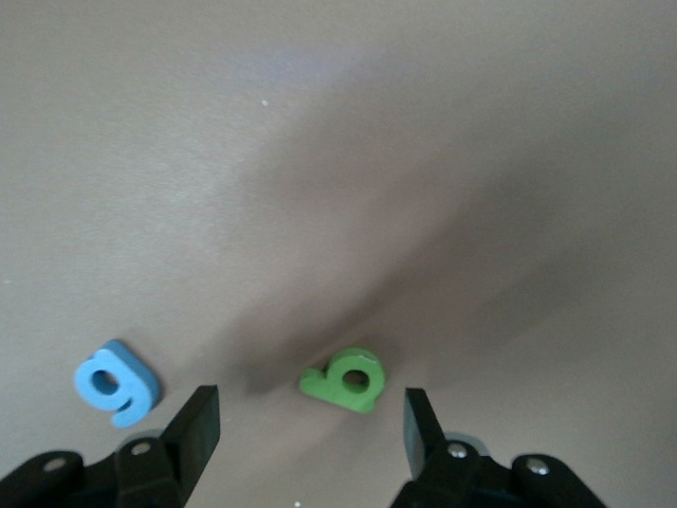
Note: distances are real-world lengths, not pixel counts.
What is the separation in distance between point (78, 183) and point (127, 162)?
0.021 m

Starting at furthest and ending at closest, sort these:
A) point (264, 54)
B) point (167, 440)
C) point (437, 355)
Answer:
1. point (437, 355)
2. point (264, 54)
3. point (167, 440)

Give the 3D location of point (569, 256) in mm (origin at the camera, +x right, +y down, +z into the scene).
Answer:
(94, 0, 167)

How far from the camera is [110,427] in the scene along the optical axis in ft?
0.582

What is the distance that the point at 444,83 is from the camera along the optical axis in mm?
153

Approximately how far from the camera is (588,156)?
159mm

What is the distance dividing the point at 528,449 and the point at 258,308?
0.450 feet

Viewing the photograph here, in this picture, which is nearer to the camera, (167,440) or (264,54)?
(167,440)

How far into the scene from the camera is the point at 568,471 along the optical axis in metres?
0.101

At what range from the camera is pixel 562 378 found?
0.178 metres

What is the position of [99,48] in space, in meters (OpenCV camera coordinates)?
(-0.088, -0.076, 0.148)

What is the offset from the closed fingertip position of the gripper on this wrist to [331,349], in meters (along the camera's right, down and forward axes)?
(0.007, -0.020, 0.009)

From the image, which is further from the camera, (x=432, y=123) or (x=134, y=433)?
(x=134, y=433)

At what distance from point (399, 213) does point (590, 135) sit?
80mm

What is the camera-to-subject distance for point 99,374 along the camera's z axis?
16.8 cm

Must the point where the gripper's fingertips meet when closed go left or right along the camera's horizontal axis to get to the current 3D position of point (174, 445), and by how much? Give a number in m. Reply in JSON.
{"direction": "left", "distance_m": 0.037}

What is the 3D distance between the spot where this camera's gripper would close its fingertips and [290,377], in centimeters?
1.7

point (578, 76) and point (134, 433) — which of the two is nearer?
point (578, 76)

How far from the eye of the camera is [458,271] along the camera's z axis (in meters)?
0.167

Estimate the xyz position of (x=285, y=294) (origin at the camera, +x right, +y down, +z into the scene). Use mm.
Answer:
(-23, 16, 168)

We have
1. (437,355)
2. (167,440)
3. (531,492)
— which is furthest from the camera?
(437,355)

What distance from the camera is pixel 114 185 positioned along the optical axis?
0.158 m

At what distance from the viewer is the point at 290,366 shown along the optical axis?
0.570 ft

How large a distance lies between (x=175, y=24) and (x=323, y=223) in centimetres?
9.0

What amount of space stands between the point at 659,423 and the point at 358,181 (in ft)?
0.572

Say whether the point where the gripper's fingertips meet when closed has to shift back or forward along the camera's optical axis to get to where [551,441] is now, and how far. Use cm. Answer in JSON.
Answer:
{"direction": "forward", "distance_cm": 2.0}

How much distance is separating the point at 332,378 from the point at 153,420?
0.082 metres
